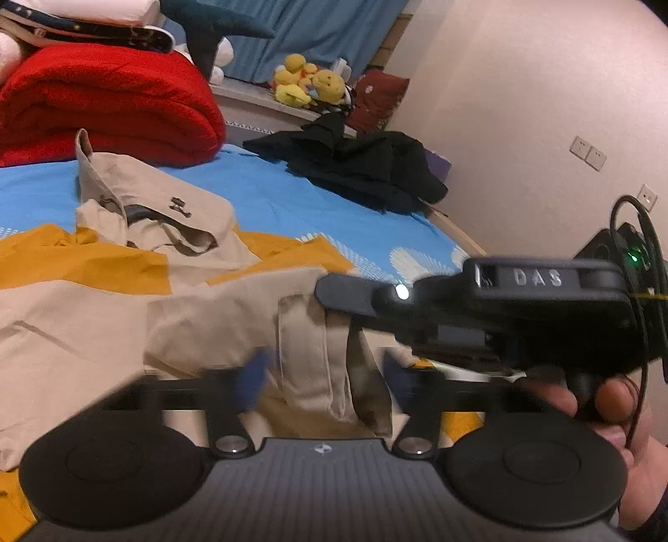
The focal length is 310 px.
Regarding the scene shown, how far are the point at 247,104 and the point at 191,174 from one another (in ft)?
2.098

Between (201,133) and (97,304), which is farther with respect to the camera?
(201,133)

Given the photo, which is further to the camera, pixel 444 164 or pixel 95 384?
pixel 444 164

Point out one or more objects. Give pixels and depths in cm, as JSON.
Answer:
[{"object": "folded red blanket", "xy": [104, 104], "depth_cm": 42.3}, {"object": "black garment", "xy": [368, 166], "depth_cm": 98.0}]

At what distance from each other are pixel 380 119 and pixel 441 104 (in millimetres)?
412

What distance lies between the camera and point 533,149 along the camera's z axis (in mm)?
1109

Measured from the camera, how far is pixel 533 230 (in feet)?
3.756

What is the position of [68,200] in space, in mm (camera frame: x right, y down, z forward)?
(-447, -136, 385)

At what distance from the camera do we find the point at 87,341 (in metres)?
0.222

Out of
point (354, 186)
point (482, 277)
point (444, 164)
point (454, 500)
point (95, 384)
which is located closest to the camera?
point (454, 500)

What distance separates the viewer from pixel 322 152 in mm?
981

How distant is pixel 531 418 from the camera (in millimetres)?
61

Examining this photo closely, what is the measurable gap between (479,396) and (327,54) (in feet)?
7.317

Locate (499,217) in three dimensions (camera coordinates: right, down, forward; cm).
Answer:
(80.1, -29.1, 127.9)

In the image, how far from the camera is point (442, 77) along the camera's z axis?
136.2cm

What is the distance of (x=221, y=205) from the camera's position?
461 mm

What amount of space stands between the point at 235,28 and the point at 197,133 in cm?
33.1

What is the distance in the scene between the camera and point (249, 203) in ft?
2.055
